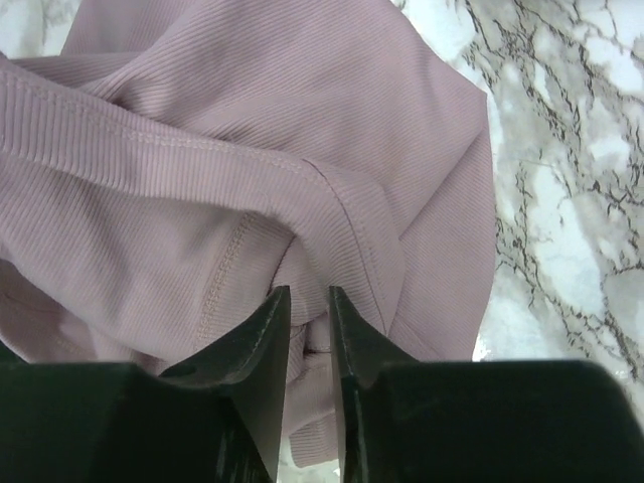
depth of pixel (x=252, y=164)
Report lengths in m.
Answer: 0.135 m.
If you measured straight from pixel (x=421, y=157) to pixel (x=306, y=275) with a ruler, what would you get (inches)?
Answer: 2.7 in.
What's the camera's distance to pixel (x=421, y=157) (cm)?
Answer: 16.3 cm.
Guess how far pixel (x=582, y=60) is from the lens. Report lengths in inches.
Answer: 7.2 in.
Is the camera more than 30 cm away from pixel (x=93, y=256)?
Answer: No.
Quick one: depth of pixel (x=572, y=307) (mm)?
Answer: 187 mm.
